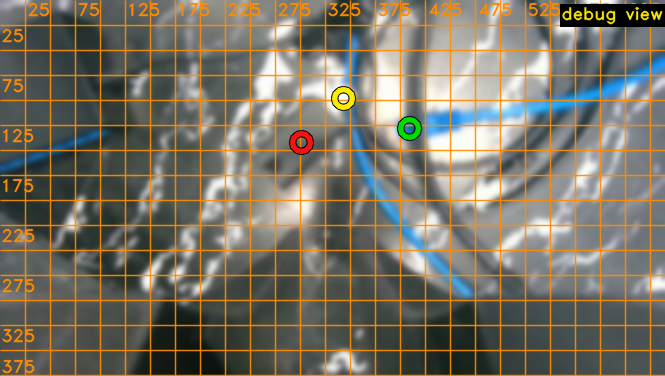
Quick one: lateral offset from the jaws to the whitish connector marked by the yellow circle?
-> right: 0.3 in
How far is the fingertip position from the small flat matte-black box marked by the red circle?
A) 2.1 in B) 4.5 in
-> A)
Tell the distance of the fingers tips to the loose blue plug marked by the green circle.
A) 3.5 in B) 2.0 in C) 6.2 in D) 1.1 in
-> A)
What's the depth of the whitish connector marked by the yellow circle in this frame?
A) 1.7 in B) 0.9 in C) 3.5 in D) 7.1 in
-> D)
